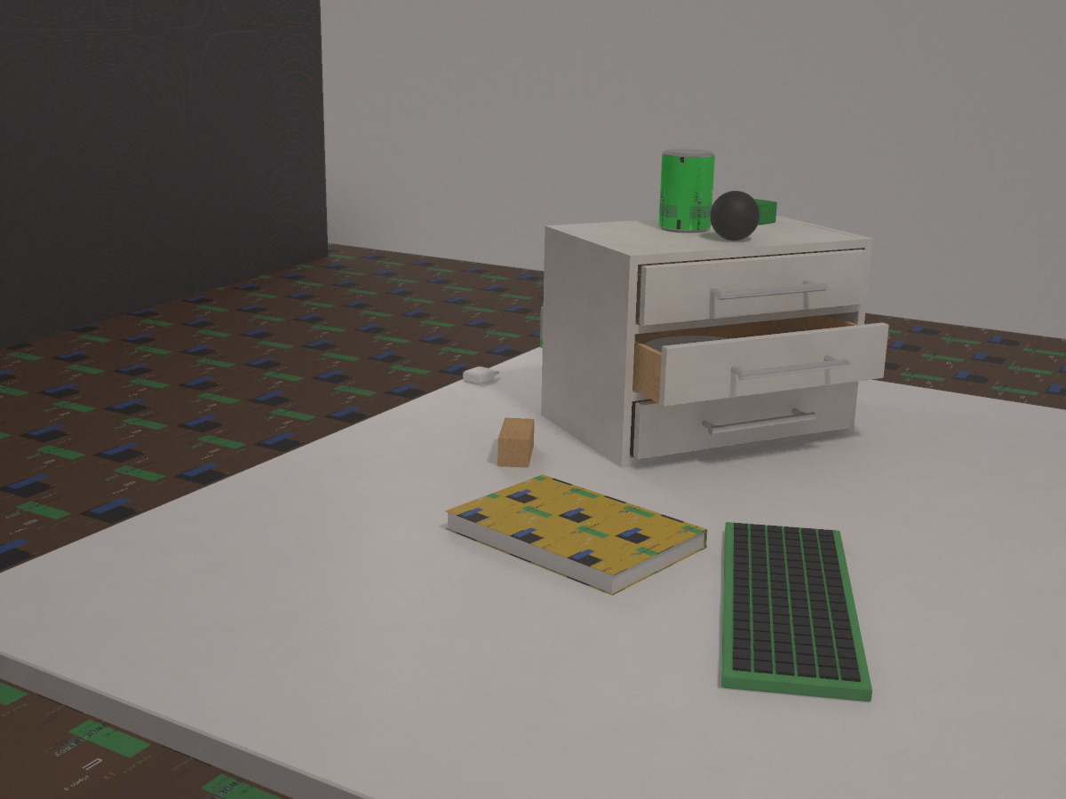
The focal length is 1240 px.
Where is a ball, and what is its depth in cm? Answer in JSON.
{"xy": [735, 215], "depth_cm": 164.4}
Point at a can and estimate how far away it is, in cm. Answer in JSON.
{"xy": [686, 190], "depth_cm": 171.7}
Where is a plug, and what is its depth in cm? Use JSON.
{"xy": [479, 375], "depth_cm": 199.7}
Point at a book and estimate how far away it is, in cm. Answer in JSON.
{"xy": [577, 533], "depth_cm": 137.3}
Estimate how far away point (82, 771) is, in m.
2.299
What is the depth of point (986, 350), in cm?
542.5
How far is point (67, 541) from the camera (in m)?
3.298
